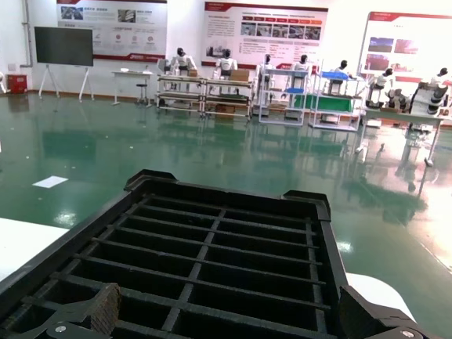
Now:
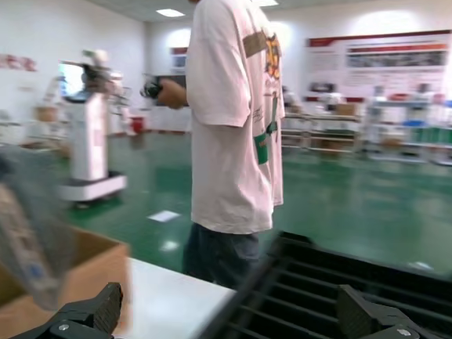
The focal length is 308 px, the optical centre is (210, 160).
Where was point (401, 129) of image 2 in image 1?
[286, 96]
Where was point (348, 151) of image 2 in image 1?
[241, 115]
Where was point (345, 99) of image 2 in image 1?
[239, 66]
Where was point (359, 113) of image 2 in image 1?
[250, 79]
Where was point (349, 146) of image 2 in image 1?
[243, 110]
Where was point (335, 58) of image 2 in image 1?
[230, 24]
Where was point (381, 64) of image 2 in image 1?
[270, 34]
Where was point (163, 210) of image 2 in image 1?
[50, 176]
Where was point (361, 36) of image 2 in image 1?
[253, 5]
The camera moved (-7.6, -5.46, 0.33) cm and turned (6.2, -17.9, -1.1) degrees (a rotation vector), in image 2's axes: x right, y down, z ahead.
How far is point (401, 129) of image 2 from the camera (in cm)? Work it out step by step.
Same point in image 1: (286, 96)
Lens distortion: small
Corrected for the turn = (286, 96) rotated by (-6.2, 17.9, 1.1) degrees = (399, 127)
Parallax in x = 399 - 401 = -2 px, too small to triangulate
Estimated depth ~ 550.6 cm
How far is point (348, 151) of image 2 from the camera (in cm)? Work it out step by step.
Same point in image 1: (241, 115)
Lens distortion: small
Corrected for the turn = (241, 115) rotated by (-6.2, 17.9, 1.1) degrees = (345, 148)
Parallax in x = 345 - 348 = -3 px, too small to triangulate
Estimated depth ~ 579.5 cm
